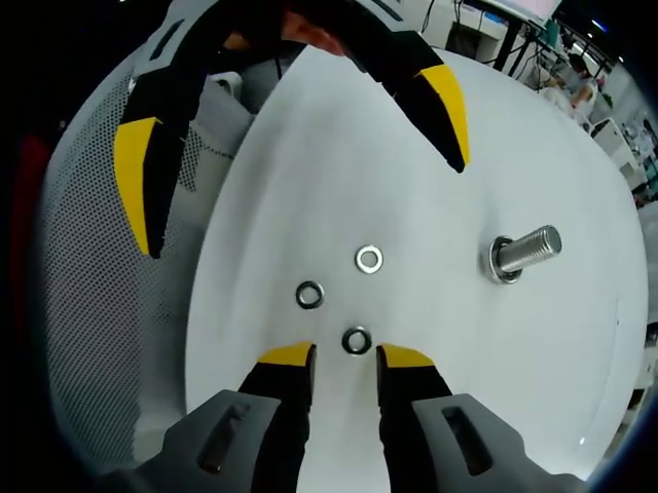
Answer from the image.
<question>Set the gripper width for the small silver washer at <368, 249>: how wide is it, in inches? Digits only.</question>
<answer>0.7</answer>
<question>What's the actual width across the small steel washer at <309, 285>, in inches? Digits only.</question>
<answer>0.7</answer>
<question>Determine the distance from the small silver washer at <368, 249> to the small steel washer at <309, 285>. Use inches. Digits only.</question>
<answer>1.8</answer>
